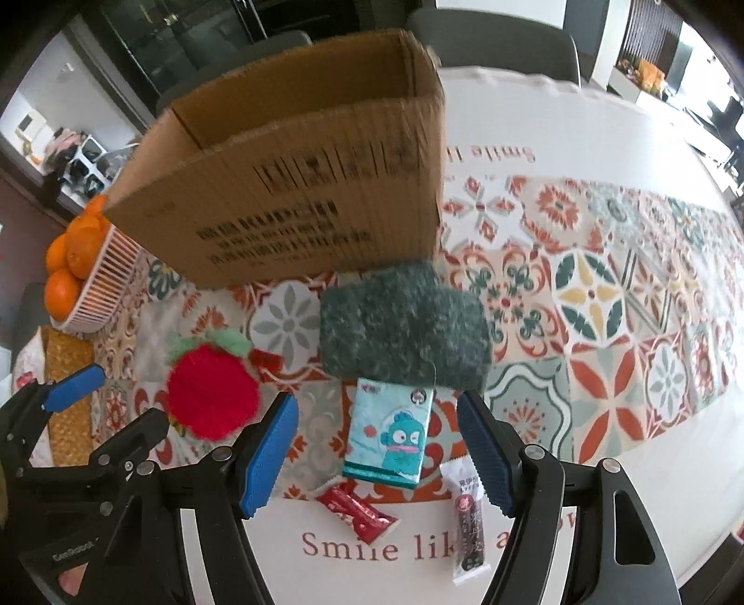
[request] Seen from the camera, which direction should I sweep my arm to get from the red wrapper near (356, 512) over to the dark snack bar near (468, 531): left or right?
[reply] right
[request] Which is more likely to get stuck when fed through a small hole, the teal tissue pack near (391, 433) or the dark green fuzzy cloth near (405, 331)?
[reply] the dark green fuzzy cloth
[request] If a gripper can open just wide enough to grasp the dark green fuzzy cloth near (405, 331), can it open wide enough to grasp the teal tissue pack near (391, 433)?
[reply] yes
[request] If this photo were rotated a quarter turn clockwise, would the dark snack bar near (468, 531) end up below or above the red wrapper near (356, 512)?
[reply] below
